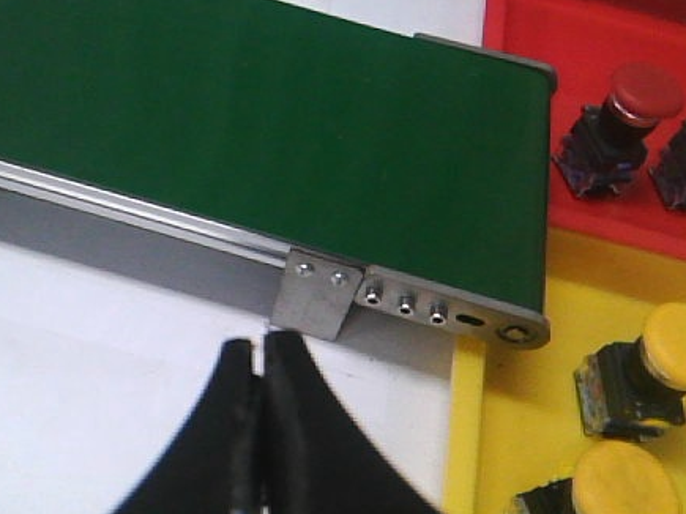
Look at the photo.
<question>To keep the part of the yellow tray at (518, 439) in view, which half of the photo should you cover, the left or right?</question>
<answer>left</answer>
<question>If the wrist turned the camera away from the yellow button at (626, 502), would it be turning left or right?</question>
<answer>left</answer>
<question>If horizontal pixel positions are counted from the image's left edge, is the yellow button at (626, 502)'s value larger or smaller than the gripper's?</question>
<answer>larger</answer>
<question>Treating the picture as a map oriented with south at the top, which is further south: the yellow button at (626, 502) or the red button at (647, 92)?</question>
<answer>the red button</answer>
<question>If the image were mirrored left to right before planning, on which side, right or left, would the yellow tray at (518, 439) appear?</question>
<answer>left</answer>
